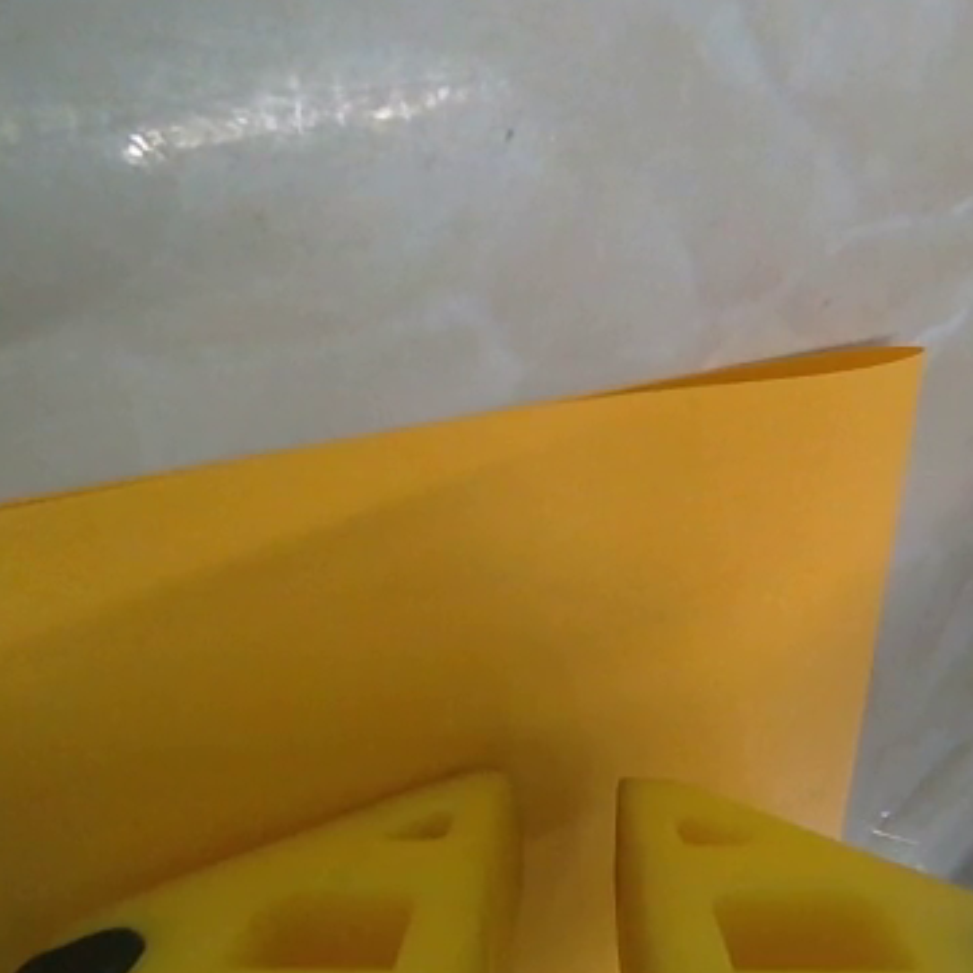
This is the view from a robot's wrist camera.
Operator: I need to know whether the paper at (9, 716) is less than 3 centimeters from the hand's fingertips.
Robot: Nope
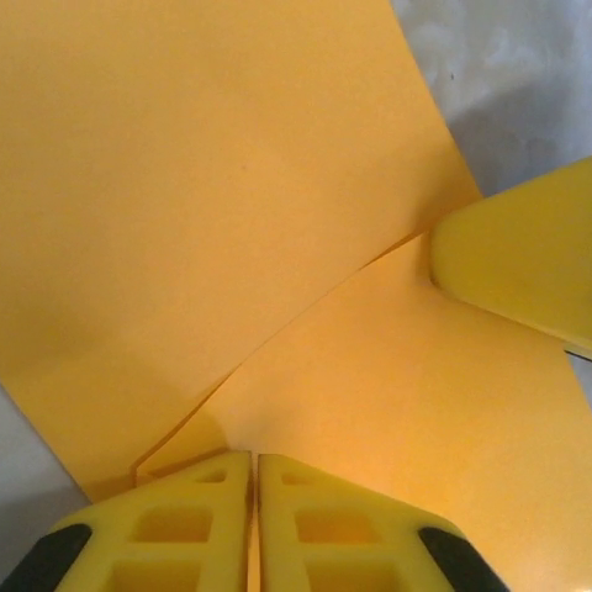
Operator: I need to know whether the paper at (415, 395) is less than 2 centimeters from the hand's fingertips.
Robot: Nope
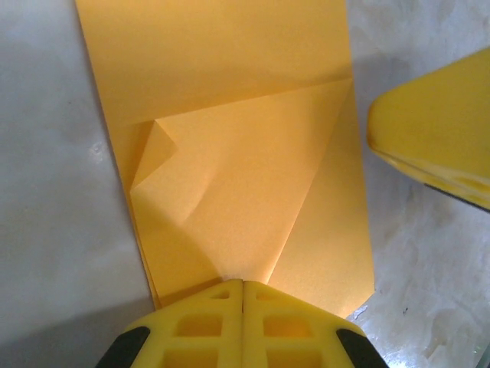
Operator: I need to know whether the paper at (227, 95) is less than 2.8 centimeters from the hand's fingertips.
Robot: Nope
